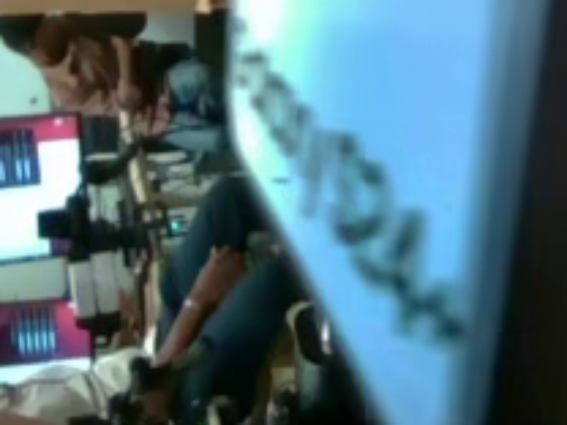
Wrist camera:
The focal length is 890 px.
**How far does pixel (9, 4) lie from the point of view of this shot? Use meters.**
Around 0.75 m

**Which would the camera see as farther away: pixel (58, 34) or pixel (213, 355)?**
Pixel (58, 34)

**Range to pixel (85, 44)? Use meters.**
Around 3.82 m

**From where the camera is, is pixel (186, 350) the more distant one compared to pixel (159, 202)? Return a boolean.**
False

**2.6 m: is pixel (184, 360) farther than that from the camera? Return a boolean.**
False

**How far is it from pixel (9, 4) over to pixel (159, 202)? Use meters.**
Around 1.81 m

